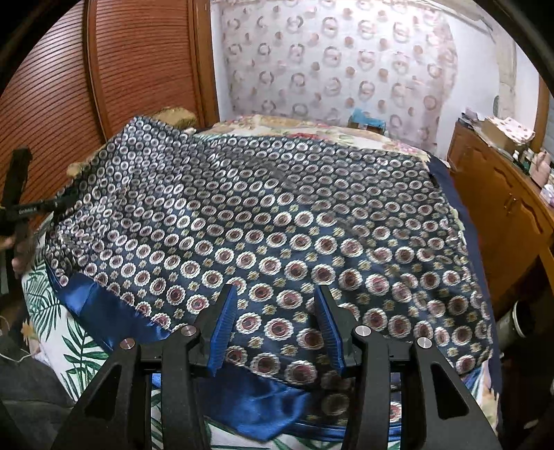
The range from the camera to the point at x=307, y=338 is 0.12 m.
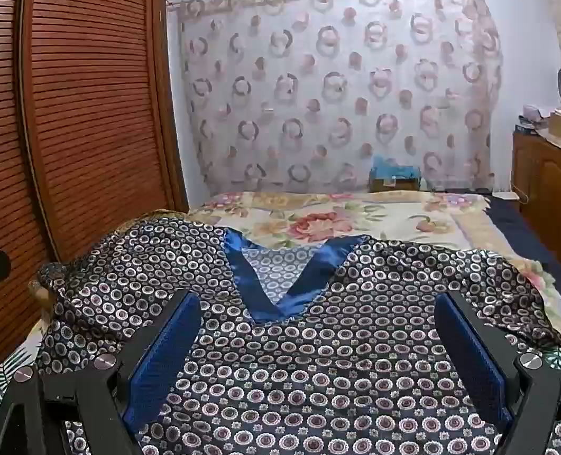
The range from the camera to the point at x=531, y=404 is 0.05 m.
